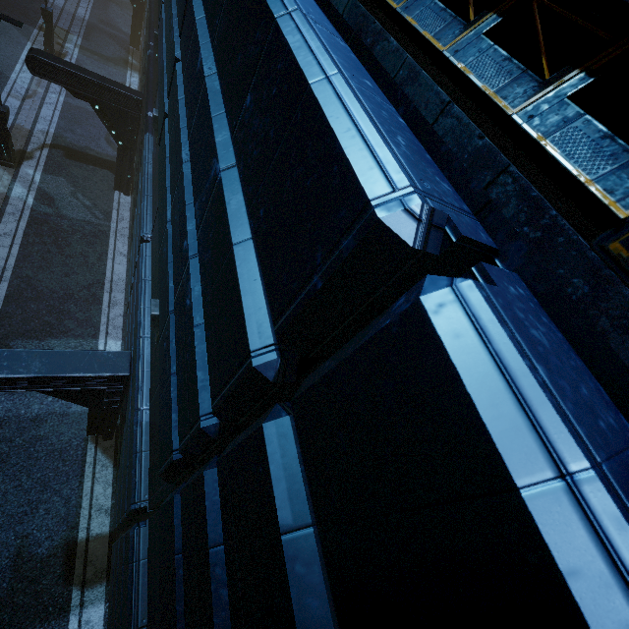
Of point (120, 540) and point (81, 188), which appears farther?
point (81, 188)

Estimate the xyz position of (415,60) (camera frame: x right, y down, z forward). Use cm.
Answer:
(48, -120, 149)

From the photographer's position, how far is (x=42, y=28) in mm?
20219

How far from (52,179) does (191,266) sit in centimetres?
1680

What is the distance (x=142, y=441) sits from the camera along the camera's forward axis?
5.38m

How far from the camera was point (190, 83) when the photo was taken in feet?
12.2

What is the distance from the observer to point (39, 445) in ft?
30.0

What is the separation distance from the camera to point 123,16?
27.0m

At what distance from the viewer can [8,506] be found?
817 cm

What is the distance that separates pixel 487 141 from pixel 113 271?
15.3 meters

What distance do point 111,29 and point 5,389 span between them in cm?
3174

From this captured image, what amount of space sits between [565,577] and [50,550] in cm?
1194

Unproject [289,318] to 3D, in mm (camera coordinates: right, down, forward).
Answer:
(-100, 18, 1257)

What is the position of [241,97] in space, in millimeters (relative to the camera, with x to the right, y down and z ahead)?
(-472, -1397, 2027)

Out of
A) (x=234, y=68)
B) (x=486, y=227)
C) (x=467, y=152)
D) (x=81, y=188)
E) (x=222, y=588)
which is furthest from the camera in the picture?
(x=81, y=188)

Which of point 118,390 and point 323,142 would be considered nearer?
point 323,142

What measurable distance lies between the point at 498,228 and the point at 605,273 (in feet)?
1.05

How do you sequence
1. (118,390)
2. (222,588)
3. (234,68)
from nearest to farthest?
(222,588) → (234,68) → (118,390)

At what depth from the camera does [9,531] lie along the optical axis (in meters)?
7.95

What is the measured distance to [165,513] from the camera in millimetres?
2816

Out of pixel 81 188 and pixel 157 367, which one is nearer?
pixel 157 367

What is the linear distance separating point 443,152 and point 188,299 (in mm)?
2323

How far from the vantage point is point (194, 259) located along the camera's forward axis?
9.50 feet
